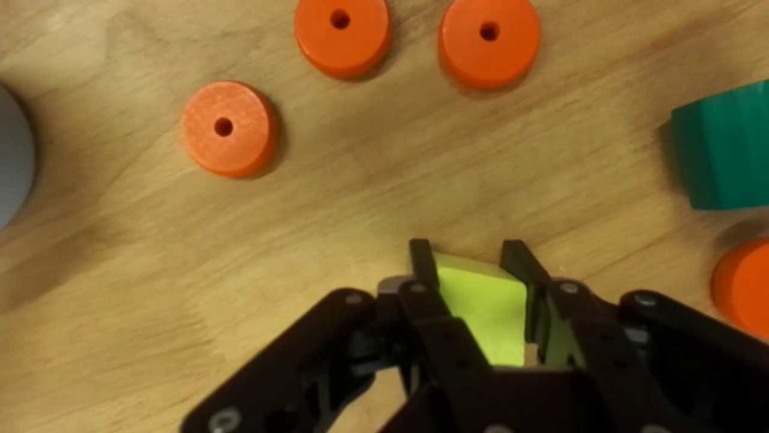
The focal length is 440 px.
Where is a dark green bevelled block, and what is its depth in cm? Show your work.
Position in the image: (719, 125)
Endpoints: (720, 94), (720, 209)
Span in the image = 209 − 94 = 115 px
Actual span ≈ 3.7 cm
Depth = focal length × actual span / span in the image = 440 × 3.7 / 115 = 14.2 cm
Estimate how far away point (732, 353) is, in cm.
9.8
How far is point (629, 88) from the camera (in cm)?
17.0
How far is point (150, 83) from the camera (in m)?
0.180
